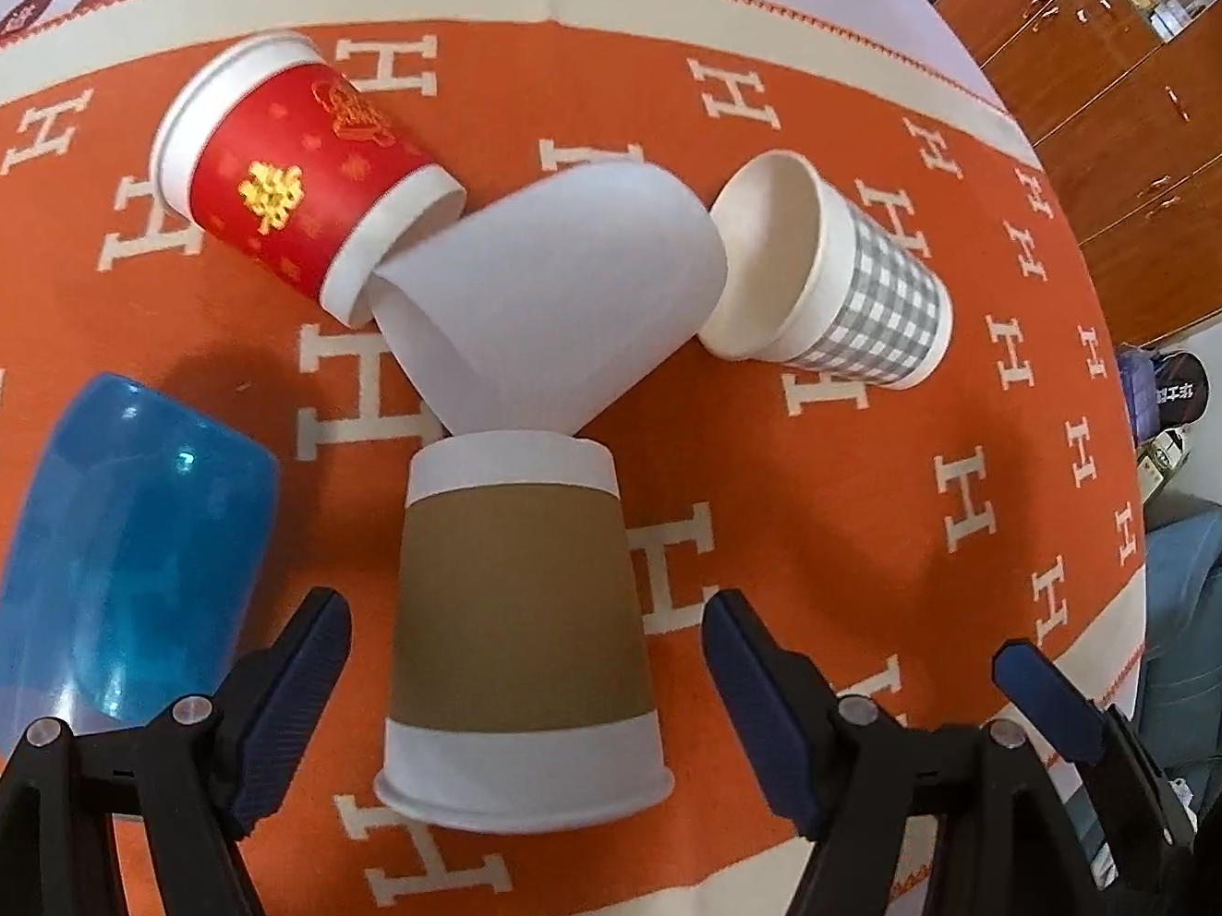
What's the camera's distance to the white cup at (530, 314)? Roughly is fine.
0.13 m
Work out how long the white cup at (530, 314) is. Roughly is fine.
0.10 m
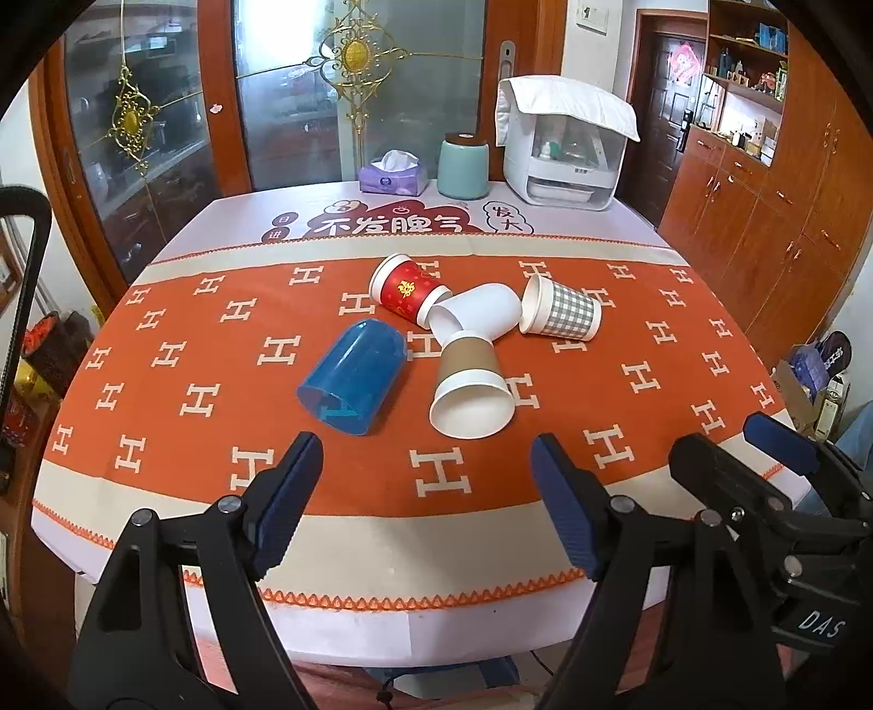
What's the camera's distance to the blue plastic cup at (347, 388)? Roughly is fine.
0.27 m
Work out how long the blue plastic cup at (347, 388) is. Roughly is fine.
0.11 m
